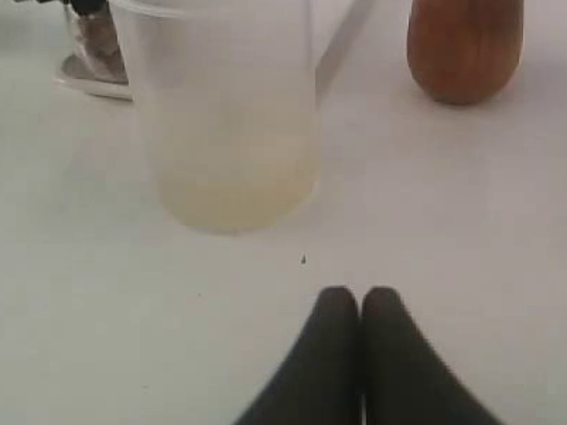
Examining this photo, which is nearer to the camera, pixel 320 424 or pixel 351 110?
pixel 320 424

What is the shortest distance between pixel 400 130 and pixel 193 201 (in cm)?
15.2

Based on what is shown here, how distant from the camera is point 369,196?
1.292ft

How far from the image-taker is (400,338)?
97 mm

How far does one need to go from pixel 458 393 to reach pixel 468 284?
261mm

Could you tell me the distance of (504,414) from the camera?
28.1 centimetres

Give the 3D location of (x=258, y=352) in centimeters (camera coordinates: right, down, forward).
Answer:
(-1.1, 6.2, 31.4)

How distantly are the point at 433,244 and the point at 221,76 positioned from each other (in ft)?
0.464

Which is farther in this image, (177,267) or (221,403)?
(177,267)

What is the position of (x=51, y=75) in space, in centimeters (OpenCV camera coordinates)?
(-16.9, -10.1, 52.4)

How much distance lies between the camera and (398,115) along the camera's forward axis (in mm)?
458

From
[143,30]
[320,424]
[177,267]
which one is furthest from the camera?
[177,267]

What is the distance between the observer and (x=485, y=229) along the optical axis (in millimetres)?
367

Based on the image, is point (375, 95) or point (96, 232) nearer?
point (96, 232)

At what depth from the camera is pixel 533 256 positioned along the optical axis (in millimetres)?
349

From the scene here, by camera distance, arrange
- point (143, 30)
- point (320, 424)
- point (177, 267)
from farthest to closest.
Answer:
point (177, 267) > point (143, 30) > point (320, 424)

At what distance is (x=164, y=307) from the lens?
0.339 metres

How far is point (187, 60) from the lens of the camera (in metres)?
0.298

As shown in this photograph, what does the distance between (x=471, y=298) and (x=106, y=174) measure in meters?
0.225

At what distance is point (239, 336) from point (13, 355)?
0.098m

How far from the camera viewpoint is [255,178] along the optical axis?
0.352 m

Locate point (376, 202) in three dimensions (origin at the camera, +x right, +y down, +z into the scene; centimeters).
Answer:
(5.2, -0.6, 38.9)

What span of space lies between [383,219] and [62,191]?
7.27 inches
